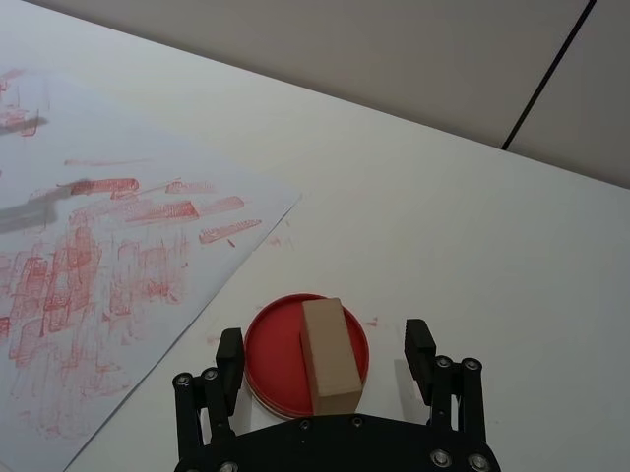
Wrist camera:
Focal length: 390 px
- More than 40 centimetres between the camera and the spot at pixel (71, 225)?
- No
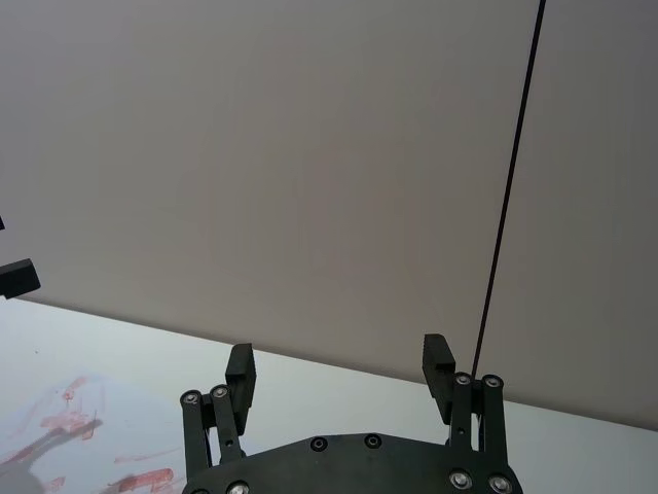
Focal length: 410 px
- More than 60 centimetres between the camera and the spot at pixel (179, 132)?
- No
